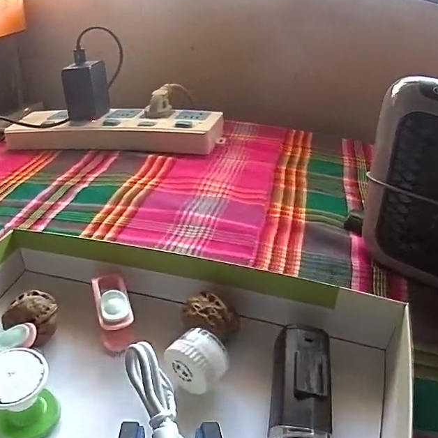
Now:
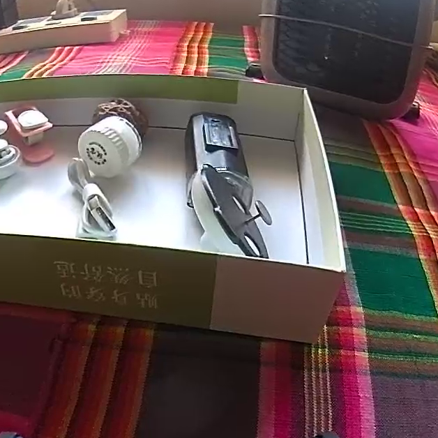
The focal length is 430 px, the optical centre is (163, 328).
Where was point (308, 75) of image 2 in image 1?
[410, 254]
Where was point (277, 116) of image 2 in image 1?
[373, 325]
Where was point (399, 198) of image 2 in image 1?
out of view
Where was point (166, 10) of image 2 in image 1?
[263, 108]
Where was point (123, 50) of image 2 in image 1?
[218, 171]
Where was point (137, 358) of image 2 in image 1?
out of view
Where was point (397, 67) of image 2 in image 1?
out of view
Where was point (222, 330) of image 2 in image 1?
out of view
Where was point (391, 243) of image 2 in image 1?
out of view
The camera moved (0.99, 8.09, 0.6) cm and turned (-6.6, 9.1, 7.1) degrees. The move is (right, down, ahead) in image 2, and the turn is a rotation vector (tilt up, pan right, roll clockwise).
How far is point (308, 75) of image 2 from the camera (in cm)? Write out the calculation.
In image 1: (410, 254)
Lens distortion: too large to triangulate
Depth by eye ~ 24.4 cm
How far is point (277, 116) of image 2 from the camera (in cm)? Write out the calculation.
In image 1: (373, 325)
Lens distortion: too large to triangulate
Depth by eye ~ 21.2 cm
